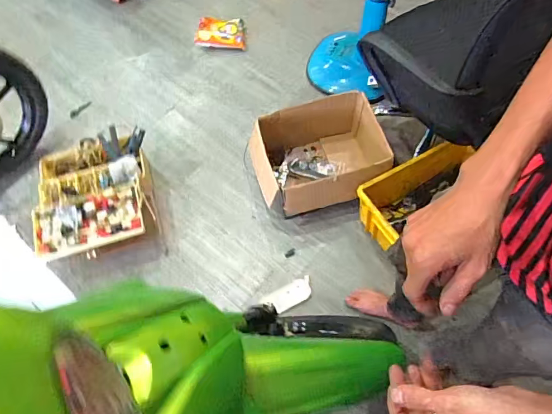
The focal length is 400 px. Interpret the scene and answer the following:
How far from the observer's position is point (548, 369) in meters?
0.575

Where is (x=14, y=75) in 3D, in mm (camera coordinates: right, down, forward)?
(-841, -422, 1297)

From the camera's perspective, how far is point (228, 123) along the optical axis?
161.2 cm

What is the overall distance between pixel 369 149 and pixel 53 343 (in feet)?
4.054

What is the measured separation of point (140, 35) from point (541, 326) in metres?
1.843

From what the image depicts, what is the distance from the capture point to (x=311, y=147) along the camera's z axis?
1510mm

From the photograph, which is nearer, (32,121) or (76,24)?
(32,121)

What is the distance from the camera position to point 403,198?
137.1cm

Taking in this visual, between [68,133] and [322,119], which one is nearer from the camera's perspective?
[322,119]

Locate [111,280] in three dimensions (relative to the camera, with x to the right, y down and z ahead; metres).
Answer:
(-0.524, 0.234, 1.288)

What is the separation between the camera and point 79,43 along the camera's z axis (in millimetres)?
1710

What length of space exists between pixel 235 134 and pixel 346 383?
1.168m

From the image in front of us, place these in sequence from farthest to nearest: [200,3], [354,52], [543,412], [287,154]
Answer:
[200,3], [354,52], [287,154], [543,412]

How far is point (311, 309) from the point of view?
1247 millimetres

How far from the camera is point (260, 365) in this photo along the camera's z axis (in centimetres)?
57.8

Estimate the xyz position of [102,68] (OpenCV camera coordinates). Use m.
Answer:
(-0.740, -0.589, 1.718)

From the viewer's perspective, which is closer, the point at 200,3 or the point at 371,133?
the point at 371,133

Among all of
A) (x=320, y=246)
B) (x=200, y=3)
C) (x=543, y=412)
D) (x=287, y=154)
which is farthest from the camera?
(x=200, y=3)

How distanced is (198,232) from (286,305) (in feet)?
1.279

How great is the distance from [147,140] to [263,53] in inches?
25.37

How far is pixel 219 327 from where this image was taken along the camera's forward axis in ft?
1.773

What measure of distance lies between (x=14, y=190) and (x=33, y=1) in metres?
1.144

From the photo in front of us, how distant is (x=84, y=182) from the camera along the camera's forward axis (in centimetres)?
129.3
